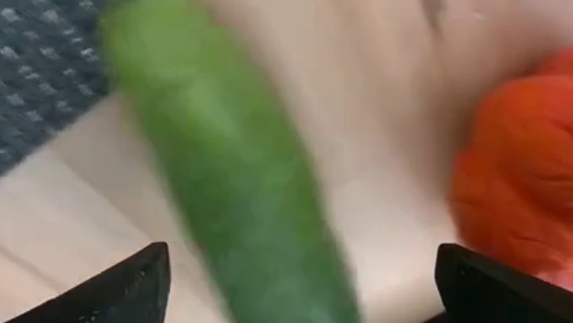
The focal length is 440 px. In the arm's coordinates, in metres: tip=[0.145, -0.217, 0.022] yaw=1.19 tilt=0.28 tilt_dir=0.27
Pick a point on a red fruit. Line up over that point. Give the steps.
Red fruit: at (566, 195)
Spot straight below the gripper: (309, 260)
Error right in the image: about 0.056 m
Error up in the image: about 0.021 m
Image right, in the arm's axes = (cos(yaw), sin(yaw)) = (cos(1.19), sin(1.19)) = (0.372, 0.928)
Image up, in the arm's axes = (-sin(yaw), cos(yaw)) = (-0.928, 0.372)
Move = error right * image right + error up * image up = 0.056 * (0.372, 0.928) + 0.021 * (-0.928, 0.372) = (0.001, 0.060) m
New position = tip + move = (0.145, -0.217) + (0.001, 0.060) = (0.146, -0.157) m
Distance to move = sqrt(0.001^2 + 0.060^2) = 0.060 m
Lined up to begin with (within 0.02 m)? 0.060 >= 0.02, so no
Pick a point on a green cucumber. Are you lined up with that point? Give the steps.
Green cucumber: at (232, 209)
Spot straight below the gripper: (309, 260)
Error right in the image: about -0.019 m
Error up in the image: about 0.020 m
Image right, in the arm's axes = (cos(yaw), sin(yaw)) = (cos(1.19), sin(1.19)) = (0.372, 0.928)
Image up, in the arm's axes = (-sin(yaw), cos(yaw)) = (-0.928, 0.372)
Move = error right * image right + error up * image up = -0.019 * (0.372, 0.928) + 0.020 * (-0.928, 0.372) = (-0.026, -0.010) m
New position = tip + move = (0.145, -0.217) + (-0.026, -0.010) = (0.119, -0.227) m
Distance to move = sqrt((-0.026)^2 + (-0.010)^2) = 0.028 m
Lined up (within 0.02 m)? 0.028 >= 0.02, so no
